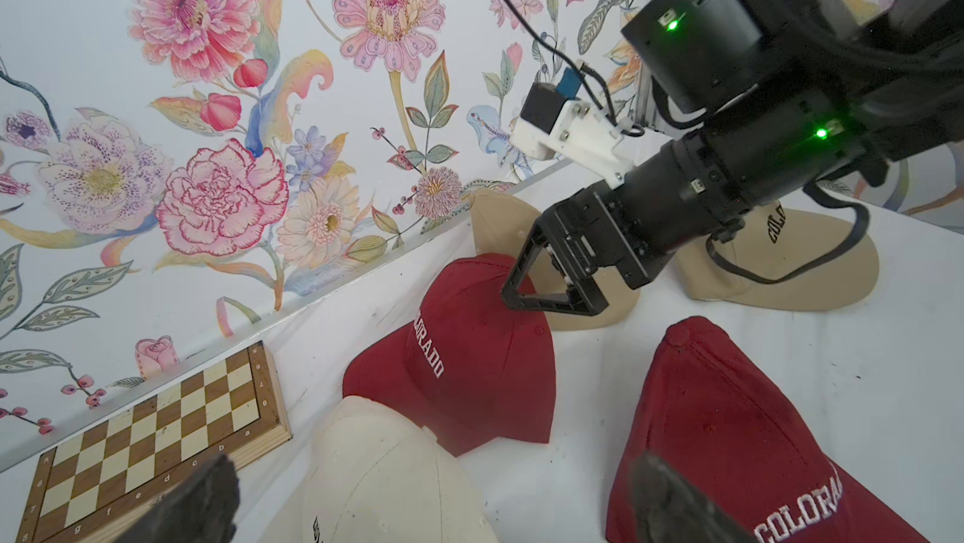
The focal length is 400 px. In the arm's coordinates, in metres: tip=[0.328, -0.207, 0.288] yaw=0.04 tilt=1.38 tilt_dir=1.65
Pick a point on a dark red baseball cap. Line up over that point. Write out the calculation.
Dark red baseball cap: pixel (716, 421)
Spot straight below the gripper: below the picture
Error right in the picture ≈ 0.158 m
Error up in the picture ≈ 0.098 m
Picture right, in the arm's axes = (cos(yaw), sin(yaw)) = (cos(0.04), sin(0.04)) = (0.999, 0.040)
Picture up, in the arm's axes = (-sin(yaw), cos(yaw)) = (-0.040, 0.999)
Move = error right * picture right + error up * picture up = 0.158 * (0.999, 0.040) + 0.098 * (-0.040, 0.999) = (0.154, 0.104) m
New position = tip + move = (0.328, -0.207) + (0.154, 0.104) = (0.482, -0.103) m
Distance to move = sqrt(0.154^2 + 0.104^2) = 0.186 m
Lined up to begin with (within 0.02 m)? 0.186 >= 0.02, so no
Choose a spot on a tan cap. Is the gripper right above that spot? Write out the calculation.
Tan cap: pixel (506, 216)
Spot straight below the gripper: below the picture
Error right in the picture ≈ 0.053 m
Error up in the picture ≈ 0.333 m
Picture right, in the arm's axes = (cos(yaw), sin(yaw)) = (cos(0.04), sin(0.04)) = (0.999, 0.040)
Picture up, in the arm's axes = (-sin(yaw), cos(yaw)) = (-0.040, 0.999)
Move = error right * picture right + error up * picture up = 0.053 * (0.999, 0.040) + 0.333 * (-0.040, 0.999) = (0.040, 0.335) m
New position = tip + move = (0.328, -0.207) + (0.040, 0.335) = (0.368, 0.128) m
Distance to move = sqrt(0.040^2 + 0.335^2) = 0.337 m
Lined up (within 0.02 m)? 0.337 >= 0.02, so no
